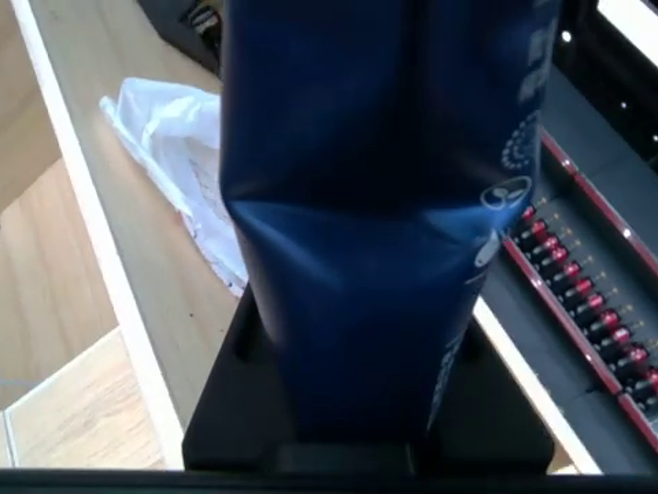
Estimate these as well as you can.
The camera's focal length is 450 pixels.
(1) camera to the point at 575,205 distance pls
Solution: Somewhere near 217.6 cm.
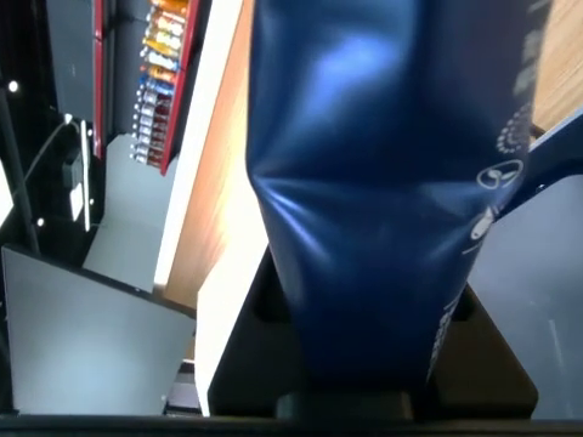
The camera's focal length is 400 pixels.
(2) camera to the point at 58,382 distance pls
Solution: Somewhere near 73.3 cm.
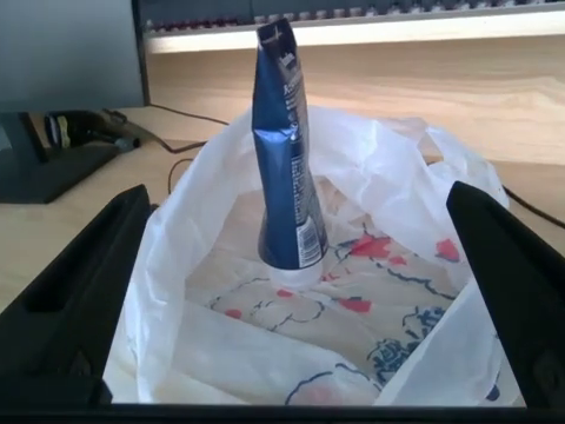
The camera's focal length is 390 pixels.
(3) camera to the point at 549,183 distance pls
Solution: Somewhere near 44.9 cm.
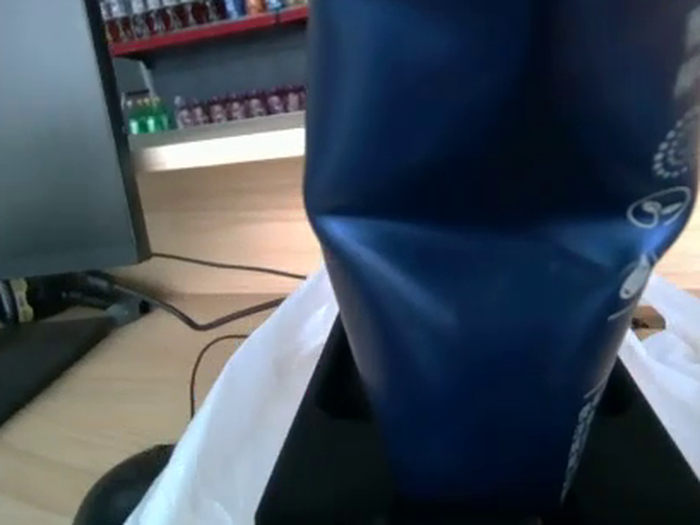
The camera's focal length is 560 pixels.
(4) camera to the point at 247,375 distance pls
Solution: Somewhere near 25.1 cm.
